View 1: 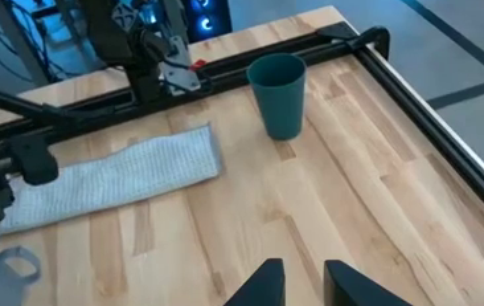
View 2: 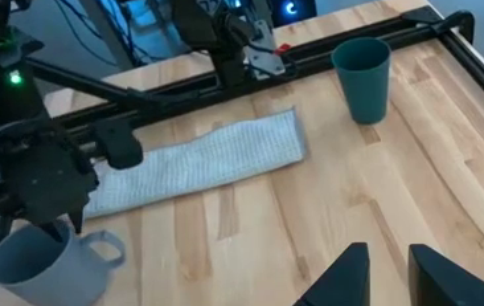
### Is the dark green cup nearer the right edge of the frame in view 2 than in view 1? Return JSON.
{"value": "yes"}

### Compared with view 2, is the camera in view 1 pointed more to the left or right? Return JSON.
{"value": "right"}

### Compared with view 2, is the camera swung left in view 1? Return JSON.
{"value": "no"}

